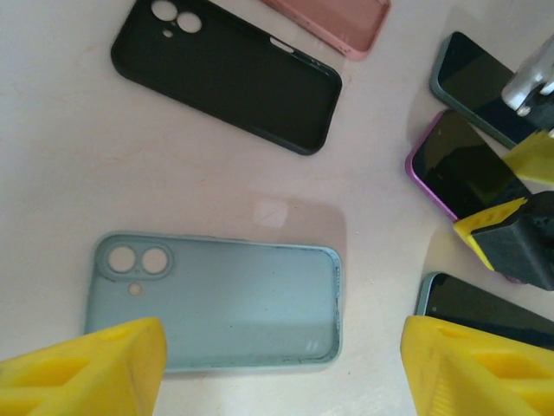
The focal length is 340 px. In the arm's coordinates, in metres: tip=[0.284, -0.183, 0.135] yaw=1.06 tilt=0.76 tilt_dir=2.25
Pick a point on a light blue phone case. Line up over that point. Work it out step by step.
Light blue phone case: pixel (217, 303)
Spot straight below the gripper: (217, 313)
Error right in the picture ≈ 0.000 m
Error up in the picture ≈ 0.006 m
Picture right, in the arm's axes = (cos(yaw), sin(yaw)) = (cos(1.06), sin(1.06)) = (0.489, 0.872)
Picture up, in the arm's axes = (-sin(yaw), cos(yaw)) = (-0.872, 0.489)
Move = error right × picture right + error up × picture up = 0.000 × (0.489, 0.872) + 0.006 × (-0.872, 0.489) = (-0.005, 0.003) m
Target = tip + move = (0.284, -0.183) + (-0.005, 0.003) = (0.279, -0.180) m
Distance to move = √((-0.005)² + 0.003²) = 0.006 m
Lined up before moving (within 0.02 m)? 0.006 < 0.02, so yes
